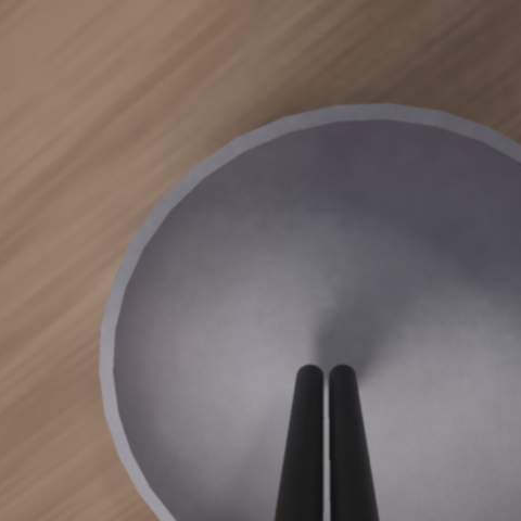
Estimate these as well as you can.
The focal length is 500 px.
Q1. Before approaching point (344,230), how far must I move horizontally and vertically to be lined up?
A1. right by 0.5 centimeters, up by 3.9 centimeters

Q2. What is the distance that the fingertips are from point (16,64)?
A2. 11.2 centimeters

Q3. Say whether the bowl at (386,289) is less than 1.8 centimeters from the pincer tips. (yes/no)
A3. no

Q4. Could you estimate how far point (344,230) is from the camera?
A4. 12.6 centimeters

